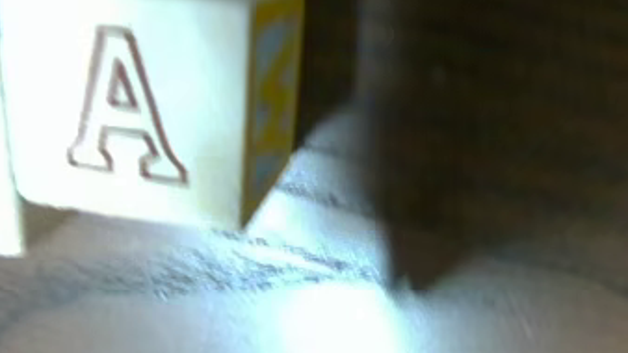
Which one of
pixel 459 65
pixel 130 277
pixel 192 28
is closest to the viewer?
pixel 192 28

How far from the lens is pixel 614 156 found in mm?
94

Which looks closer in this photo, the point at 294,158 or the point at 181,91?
the point at 181,91

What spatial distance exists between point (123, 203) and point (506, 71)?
0.059 meters

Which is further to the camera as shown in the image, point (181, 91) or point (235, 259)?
point (235, 259)

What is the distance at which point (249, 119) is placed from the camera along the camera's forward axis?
7.3 centimetres

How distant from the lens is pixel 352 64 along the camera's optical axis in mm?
97

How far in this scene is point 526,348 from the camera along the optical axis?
10.8cm

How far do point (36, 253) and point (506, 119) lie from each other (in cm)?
9.2

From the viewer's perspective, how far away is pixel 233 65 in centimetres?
7.1

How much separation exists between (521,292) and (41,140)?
0.080 meters

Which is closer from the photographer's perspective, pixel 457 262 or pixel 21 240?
pixel 21 240

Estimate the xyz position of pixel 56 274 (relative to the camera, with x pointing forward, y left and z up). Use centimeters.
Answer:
(12.3, 5.0, -1.9)

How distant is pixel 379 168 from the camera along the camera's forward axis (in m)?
0.102

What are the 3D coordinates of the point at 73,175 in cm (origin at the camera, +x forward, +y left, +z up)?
(7.8, 3.0, 0.0)

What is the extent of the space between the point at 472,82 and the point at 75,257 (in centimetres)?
8.2

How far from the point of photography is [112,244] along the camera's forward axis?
118mm

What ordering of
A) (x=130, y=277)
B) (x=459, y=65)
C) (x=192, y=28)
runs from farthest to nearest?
(x=130, y=277) > (x=459, y=65) > (x=192, y=28)

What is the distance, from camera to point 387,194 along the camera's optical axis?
103 mm

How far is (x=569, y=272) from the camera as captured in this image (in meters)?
0.102

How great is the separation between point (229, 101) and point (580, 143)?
5.7cm

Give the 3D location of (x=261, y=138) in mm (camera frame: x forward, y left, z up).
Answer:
(78, 7, 5)
